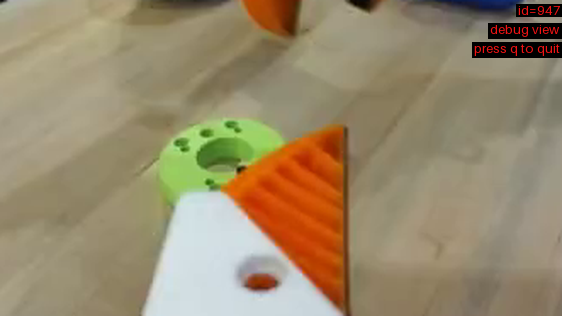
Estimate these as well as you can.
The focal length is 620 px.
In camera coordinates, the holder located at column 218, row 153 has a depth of 44 cm.
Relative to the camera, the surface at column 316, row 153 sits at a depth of 17 cm.
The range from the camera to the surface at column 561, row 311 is 34 cm.
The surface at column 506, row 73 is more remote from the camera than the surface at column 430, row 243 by 15 cm.
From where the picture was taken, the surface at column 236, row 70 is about 55 cm away.
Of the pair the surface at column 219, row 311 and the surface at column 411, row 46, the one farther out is the surface at column 411, row 46.
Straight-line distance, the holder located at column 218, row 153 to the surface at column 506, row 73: 27 cm.
